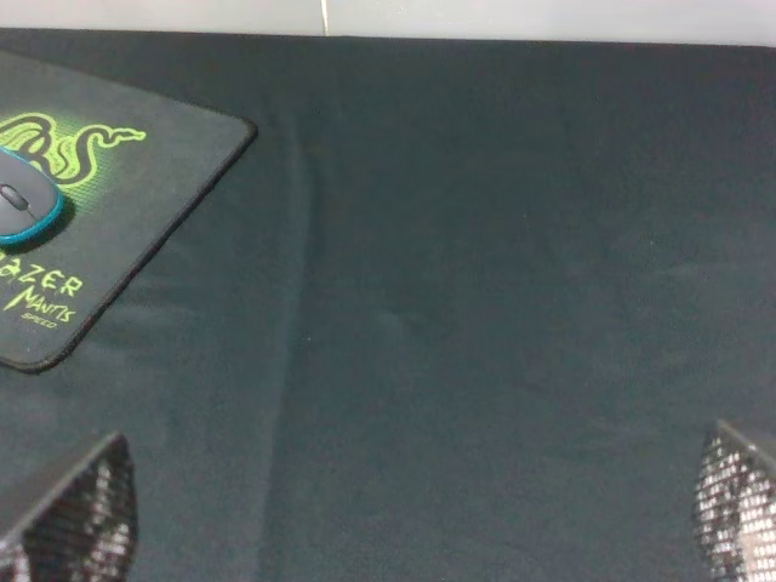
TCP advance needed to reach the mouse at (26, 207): 36.2 centimeters
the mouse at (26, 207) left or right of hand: left
